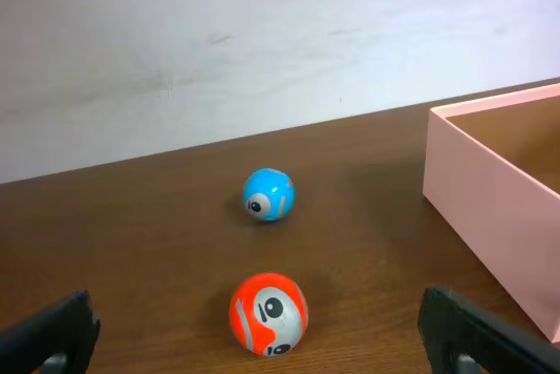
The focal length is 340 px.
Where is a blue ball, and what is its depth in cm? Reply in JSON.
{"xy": [267, 188], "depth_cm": 36.9}
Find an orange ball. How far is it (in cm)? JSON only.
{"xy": [267, 304], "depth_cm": 22.9}
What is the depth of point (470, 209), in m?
0.296
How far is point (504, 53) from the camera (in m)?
0.572
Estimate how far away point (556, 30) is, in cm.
55.8
